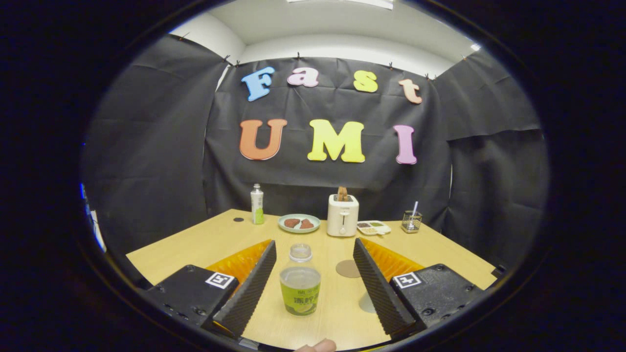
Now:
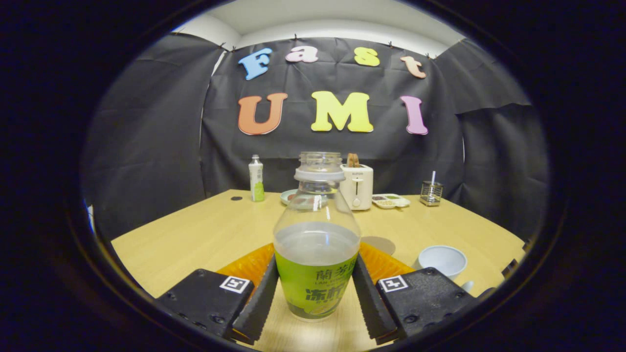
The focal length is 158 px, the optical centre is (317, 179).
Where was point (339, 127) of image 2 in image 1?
[333, 157]
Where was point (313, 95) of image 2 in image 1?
[311, 123]
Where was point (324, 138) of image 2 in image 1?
[319, 167]
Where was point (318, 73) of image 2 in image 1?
[317, 99]
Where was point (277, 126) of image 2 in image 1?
[276, 153]
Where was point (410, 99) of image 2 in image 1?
[402, 128]
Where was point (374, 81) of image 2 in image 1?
[370, 109]
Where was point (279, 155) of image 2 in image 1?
[277, 181]
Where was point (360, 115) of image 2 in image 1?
[354, 146]
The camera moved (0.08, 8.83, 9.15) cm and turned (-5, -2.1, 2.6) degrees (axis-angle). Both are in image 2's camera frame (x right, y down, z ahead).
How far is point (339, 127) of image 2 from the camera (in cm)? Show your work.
Match in image 1: (333, 157)
Lens distortion: too large to triangulate
Estimated depth ≈ 80.9 cm
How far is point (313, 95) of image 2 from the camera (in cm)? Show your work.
Match in image 1: (311, 123)
Lens distortion: too large to triangulate
Estimated depth ≈ 80.2 cm
